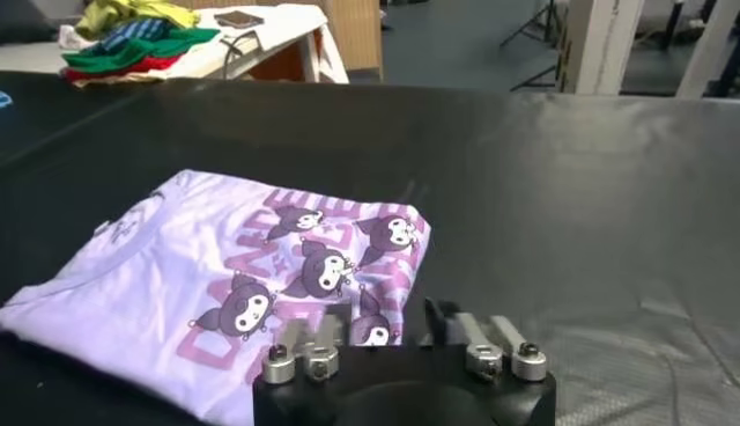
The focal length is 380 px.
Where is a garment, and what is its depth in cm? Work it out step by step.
Position in the image: (86, 61)
Edges: (71, 66), (215, 33)
Apparent span = sqrt((215 - 71)^2 + (66 - 33)^2) = 148 px
True span: about 31.0 cm
Distance = focal length * true span / apparent span = 380 * 31.0 / 148 = 79.6 cm
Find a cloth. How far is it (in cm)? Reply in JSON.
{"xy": [232, 255], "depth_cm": 29.1}
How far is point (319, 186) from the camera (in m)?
0.397
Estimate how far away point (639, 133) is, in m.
0.399
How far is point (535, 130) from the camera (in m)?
0.429
